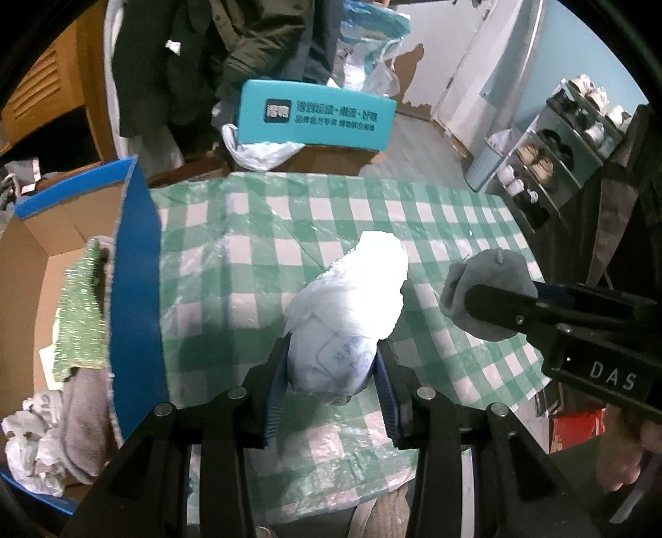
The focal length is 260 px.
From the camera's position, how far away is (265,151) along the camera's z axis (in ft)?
1.467

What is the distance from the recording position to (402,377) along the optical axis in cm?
8.8

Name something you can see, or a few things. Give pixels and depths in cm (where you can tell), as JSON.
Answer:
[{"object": "shoe rack", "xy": [567, 137]}, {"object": "blue-walled cardboard box", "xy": [133, 298], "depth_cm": 15.1}, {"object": "green-checked table", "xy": [257, 257], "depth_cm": 26.4}, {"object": "green glittery cloth", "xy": [79, 311]}, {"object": "red package", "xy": [575, 426]}, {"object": "grey cloth", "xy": [83, 422]}]

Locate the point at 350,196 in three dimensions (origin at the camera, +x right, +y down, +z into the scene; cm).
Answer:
(2.9, -11.8, 34.8)

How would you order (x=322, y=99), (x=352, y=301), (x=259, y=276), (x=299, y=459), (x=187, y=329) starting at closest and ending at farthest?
(x=352, y=301) < (x=299, y=459) < (x=187, y=329) < (x=259, y=276) < (x=322, y=99)

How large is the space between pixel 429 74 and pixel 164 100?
1660 mm

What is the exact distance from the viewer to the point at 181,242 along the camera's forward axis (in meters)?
0.260

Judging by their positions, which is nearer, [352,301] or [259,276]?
[352,301]

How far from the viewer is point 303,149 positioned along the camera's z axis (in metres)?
0.492

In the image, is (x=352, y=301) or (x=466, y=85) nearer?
(x=352, y=301)

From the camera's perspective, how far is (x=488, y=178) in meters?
1.064

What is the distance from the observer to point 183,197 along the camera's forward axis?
0.281 meters

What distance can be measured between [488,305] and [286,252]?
0.722ft

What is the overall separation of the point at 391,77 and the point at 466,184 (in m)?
0.982

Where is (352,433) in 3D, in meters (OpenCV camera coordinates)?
(0.021, 0.145, 0.207)

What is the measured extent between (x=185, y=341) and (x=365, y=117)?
1.758ft

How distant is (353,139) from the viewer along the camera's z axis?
1.657 ft

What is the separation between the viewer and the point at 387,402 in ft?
0.271
